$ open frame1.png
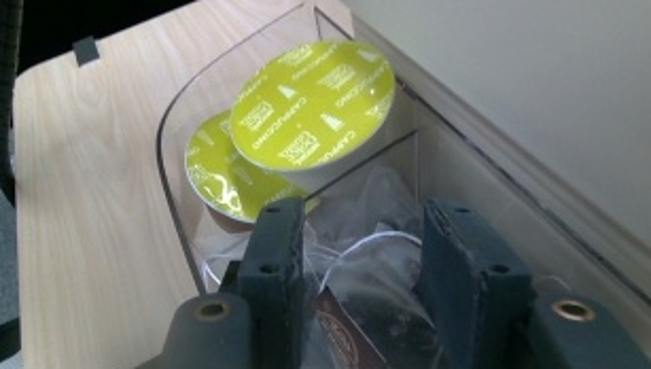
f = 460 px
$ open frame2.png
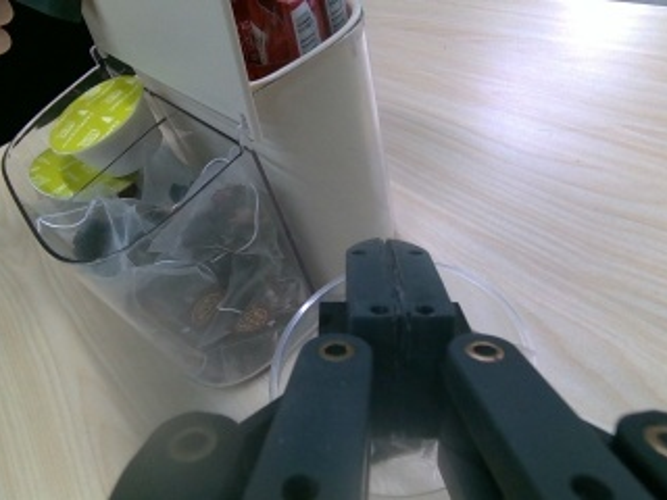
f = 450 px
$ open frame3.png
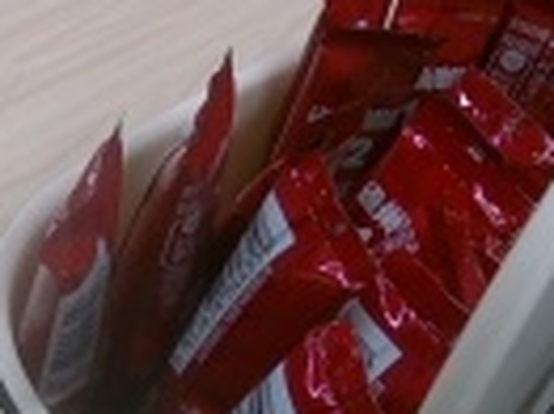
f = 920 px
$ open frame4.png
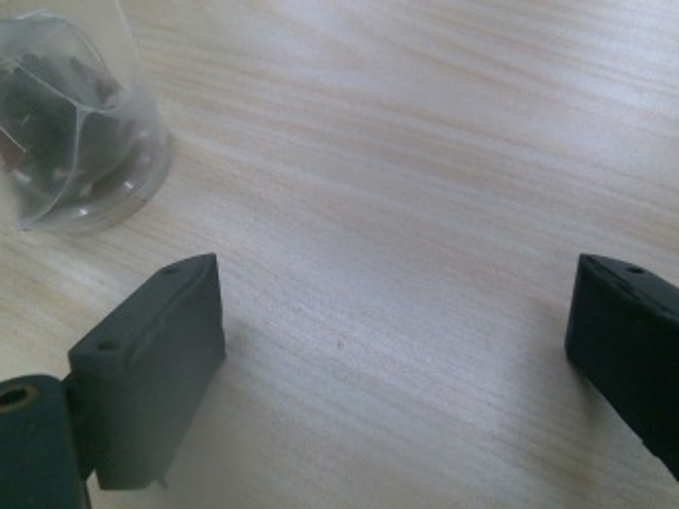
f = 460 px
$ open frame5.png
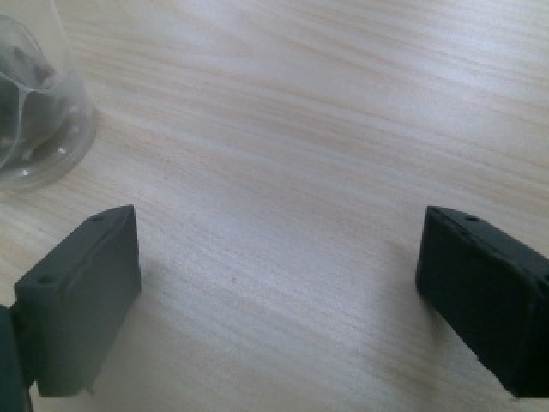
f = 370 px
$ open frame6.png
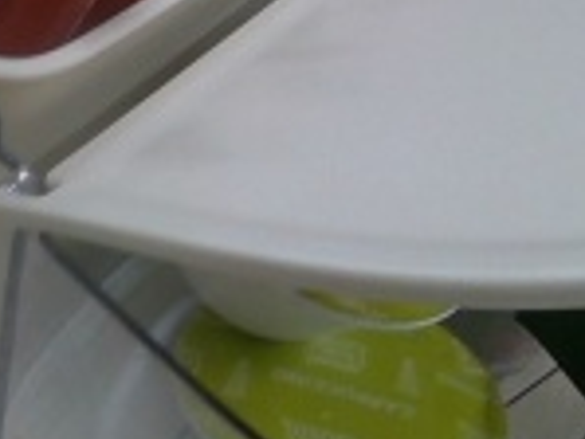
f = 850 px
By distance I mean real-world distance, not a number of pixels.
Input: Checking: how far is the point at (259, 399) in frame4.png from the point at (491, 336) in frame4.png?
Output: Around 5.4 centimetres.
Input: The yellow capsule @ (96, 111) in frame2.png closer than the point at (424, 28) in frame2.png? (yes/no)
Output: yes
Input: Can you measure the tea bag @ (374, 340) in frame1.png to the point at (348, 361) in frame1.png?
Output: roughly 0.7 centimetres
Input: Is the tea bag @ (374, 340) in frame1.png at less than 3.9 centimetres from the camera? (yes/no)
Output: no
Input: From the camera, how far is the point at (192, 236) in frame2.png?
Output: It's 17.4 centimetres away.
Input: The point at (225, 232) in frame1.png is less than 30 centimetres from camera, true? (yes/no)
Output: yes
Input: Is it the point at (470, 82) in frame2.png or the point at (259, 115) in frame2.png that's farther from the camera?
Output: The point at (470, 82) in frame2.png is further.
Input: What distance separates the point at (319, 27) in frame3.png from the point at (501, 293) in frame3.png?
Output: About 12.1 centimetres apart.
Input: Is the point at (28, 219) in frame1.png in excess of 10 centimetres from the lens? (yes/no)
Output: yes
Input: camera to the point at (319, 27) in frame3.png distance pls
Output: 17.7 centimetres or so.
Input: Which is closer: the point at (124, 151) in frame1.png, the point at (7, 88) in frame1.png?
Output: The point at (7, 88) in frame1.png, it seems.
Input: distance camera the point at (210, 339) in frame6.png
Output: Its depth is about 14.7 centimetres.
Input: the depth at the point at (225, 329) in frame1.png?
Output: Approximately 6.5 centimetres.
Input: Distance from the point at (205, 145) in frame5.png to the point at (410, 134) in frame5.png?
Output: About 7.2 centimetres apart.
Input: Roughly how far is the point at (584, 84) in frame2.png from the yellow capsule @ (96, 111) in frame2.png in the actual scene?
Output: 32.7 centimetres or so.
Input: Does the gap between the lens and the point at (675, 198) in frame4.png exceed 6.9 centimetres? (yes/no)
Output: yes
